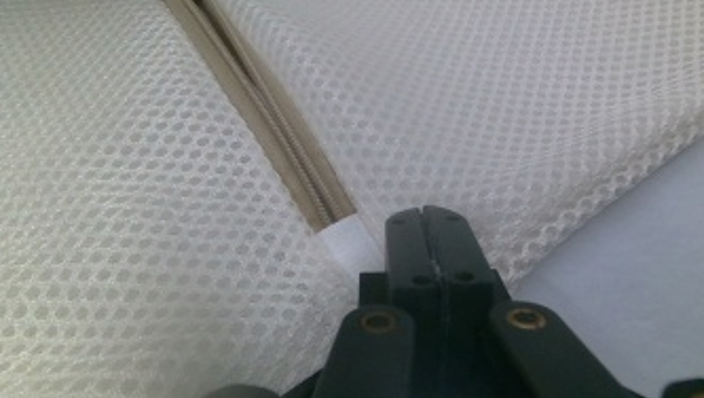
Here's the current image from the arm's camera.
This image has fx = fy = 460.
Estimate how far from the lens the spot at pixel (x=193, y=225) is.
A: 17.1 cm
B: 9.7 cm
B
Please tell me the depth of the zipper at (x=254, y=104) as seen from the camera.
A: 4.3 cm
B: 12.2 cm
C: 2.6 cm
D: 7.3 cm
B
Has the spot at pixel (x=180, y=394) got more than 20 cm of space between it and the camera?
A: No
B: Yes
A
